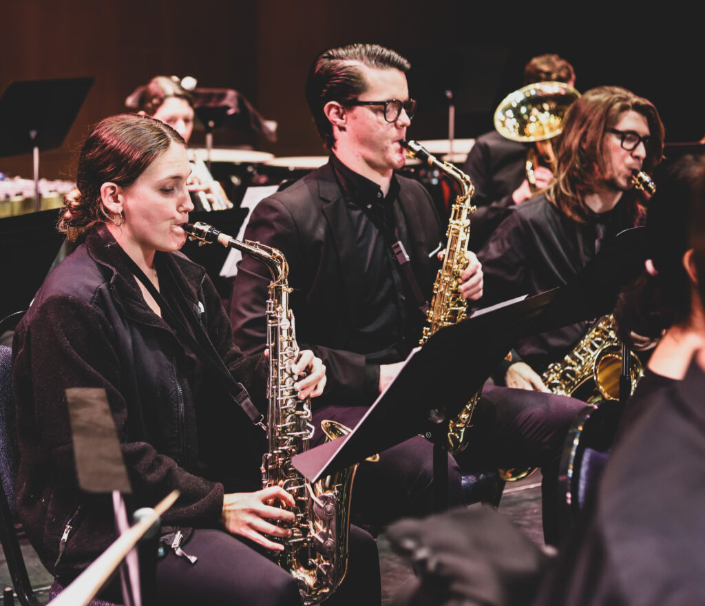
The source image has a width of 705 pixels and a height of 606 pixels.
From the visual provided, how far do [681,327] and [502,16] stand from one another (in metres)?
6.34

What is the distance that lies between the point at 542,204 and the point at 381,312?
0.96 meters

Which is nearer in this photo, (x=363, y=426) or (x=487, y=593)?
(x=487, y=593)

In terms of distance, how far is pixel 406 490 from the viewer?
244 centimetres

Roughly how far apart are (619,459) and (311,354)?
1.57 m

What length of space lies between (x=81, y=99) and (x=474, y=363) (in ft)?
11.2

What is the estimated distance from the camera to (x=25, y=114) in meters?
4.48

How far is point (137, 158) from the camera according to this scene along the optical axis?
6.70 feet

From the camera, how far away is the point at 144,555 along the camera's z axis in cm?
117

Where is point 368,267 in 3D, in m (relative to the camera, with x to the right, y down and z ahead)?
(0.06, -0.12, 2.87)

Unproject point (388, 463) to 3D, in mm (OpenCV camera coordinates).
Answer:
(107, 474, 2469)

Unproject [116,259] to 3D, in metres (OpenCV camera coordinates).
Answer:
(-0.57, -0.10, 2.01)

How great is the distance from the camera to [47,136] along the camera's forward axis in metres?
4.74

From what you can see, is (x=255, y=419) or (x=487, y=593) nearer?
(x=487, y=593)

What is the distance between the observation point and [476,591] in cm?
84

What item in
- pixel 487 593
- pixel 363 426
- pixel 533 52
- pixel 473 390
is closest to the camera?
pixel 487 593

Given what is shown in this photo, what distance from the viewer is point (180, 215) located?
210 cm

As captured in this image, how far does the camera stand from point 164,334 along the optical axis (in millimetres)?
2014

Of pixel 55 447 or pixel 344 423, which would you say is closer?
pixel 55 447

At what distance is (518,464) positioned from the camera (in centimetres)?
276

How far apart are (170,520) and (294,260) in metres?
1.08

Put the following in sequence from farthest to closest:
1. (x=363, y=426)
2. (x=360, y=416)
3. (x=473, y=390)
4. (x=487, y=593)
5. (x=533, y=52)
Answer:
1. (x=533, y=52)
2. (x=360, y=416)
3. (x=473, y=390)
4. (x=363, y=426)
5. (x=487, y=593)

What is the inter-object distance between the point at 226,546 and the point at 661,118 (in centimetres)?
573
